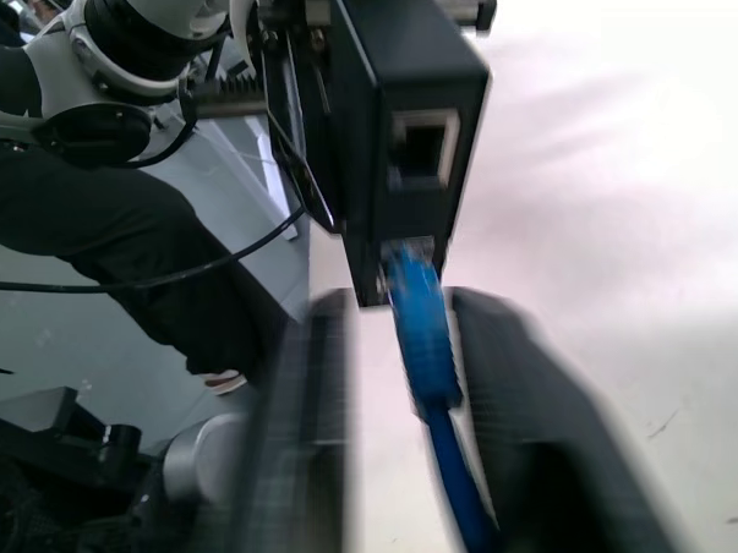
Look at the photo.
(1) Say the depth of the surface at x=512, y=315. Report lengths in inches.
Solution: Estimated at 3.2 inches.
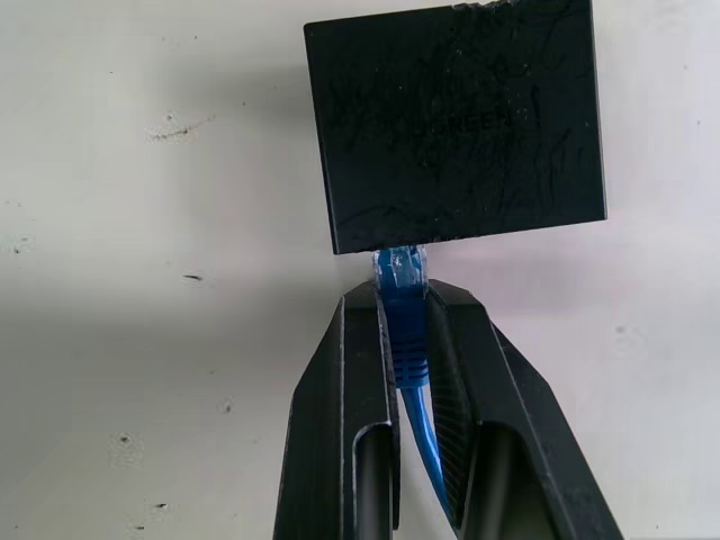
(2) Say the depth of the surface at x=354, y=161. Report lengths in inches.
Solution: Estimated at 3.1 inches.
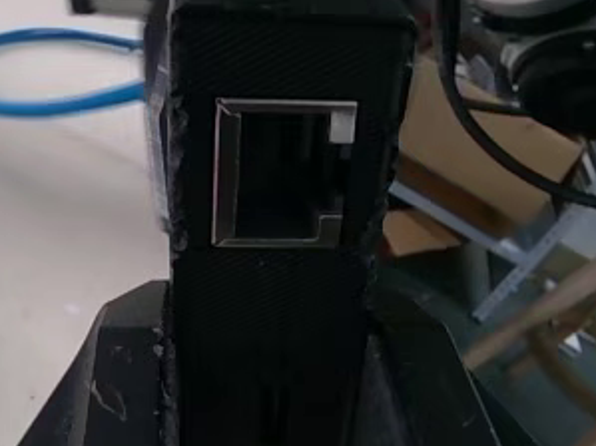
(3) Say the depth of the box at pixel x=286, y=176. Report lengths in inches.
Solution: Estimated at 3.1 inches.
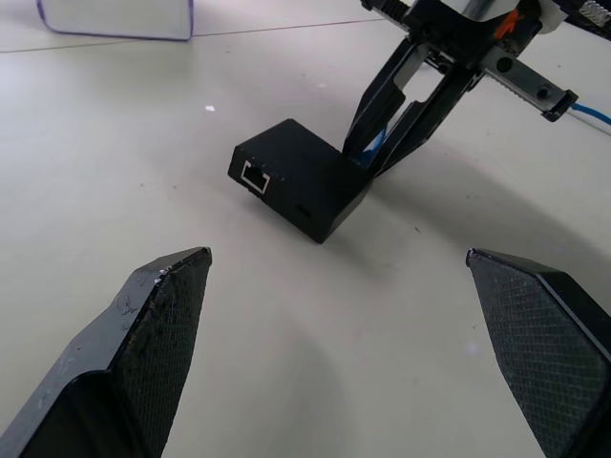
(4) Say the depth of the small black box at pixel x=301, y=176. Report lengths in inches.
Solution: Estimated at 6.7 inches.
